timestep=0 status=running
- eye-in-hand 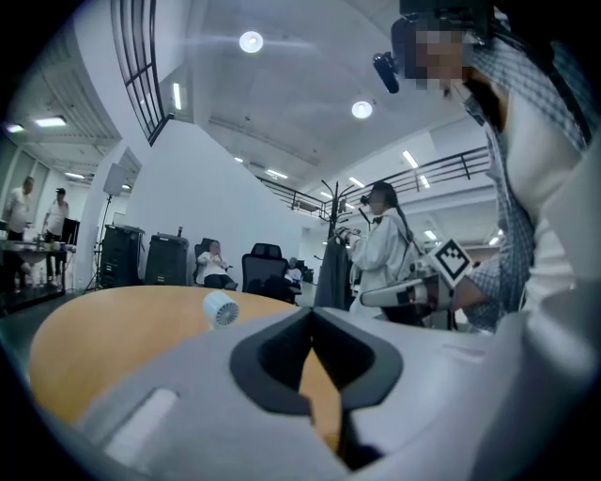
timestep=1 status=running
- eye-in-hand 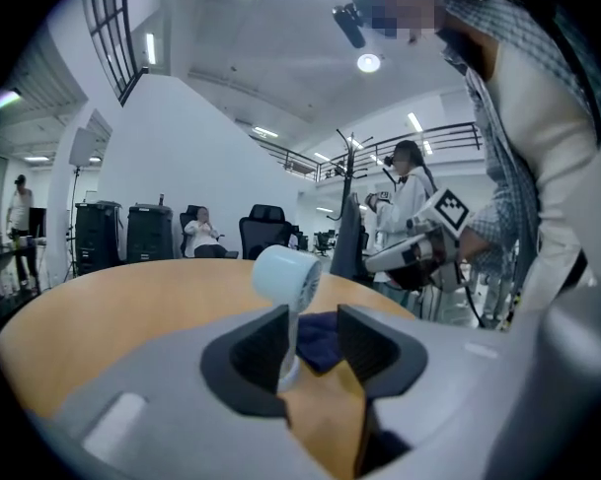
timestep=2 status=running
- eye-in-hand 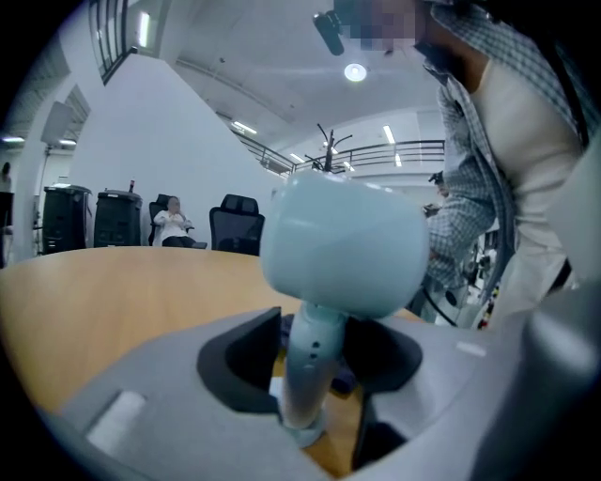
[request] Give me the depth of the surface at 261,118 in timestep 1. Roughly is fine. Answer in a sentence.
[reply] The surface at 261,118 in timestep 1 is at a depth of 3.2 metres.
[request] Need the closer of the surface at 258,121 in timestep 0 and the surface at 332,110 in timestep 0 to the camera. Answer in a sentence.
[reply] Of the two, the surface at 258,121 in timestep 0 and the surface at 332,110 in timestep 0, the one nearest the camera is the surface at 332,110 in timestep 0.
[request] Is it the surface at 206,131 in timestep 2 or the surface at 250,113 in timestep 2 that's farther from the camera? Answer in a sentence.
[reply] Between the surface at 206,131 in timestep 2 and the surface at 250,113 in timestep 2, the one lying at greater depth is the surface at 250,113 in timestep 2.
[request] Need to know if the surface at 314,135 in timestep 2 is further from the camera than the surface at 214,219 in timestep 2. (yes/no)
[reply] yes
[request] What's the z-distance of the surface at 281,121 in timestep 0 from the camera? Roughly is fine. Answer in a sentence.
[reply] Relative to the camera, the surface at 281,121 in timestep 0 sits at a depth of 2.7 metres.
